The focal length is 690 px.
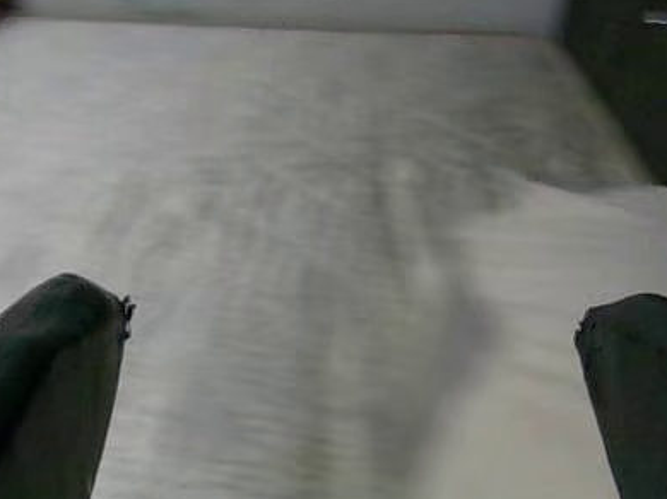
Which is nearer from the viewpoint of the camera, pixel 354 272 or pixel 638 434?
pixel 638 434

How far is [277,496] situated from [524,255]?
259 mm

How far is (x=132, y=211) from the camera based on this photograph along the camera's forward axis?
819 millimetres

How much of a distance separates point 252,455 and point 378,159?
50.4cm

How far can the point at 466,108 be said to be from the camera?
1.075 meters

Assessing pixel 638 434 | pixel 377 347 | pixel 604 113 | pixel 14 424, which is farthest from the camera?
pixel 604 113

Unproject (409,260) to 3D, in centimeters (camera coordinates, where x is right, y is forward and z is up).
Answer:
(8.3, 76.1, -1.3)

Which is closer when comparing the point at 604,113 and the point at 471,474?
the point at 471,474

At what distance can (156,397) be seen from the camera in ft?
1.911

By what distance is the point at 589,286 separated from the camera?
0.468 meters

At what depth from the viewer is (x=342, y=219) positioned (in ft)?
2.695

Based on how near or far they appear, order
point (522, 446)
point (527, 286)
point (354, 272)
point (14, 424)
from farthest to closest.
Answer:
point (354, 272) > point (527, 286) > point (522, 446) > point (14, 424)

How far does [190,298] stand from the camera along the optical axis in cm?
69.4

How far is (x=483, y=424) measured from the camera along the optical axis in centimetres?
41.3

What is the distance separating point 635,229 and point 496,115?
22.49 inches

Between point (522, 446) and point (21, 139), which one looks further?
point (21, 139)

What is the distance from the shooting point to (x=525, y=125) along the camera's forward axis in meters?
1.034

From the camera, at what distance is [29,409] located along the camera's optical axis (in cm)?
6.6

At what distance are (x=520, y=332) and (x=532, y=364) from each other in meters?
0.033

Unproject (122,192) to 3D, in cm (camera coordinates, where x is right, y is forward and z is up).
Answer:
(-26.1, 85.4, 7.0)

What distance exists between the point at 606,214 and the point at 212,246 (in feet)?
1.337

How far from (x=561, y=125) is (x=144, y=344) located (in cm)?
69.9

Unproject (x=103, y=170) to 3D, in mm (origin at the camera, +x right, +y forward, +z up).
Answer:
(-298, 895, 103)
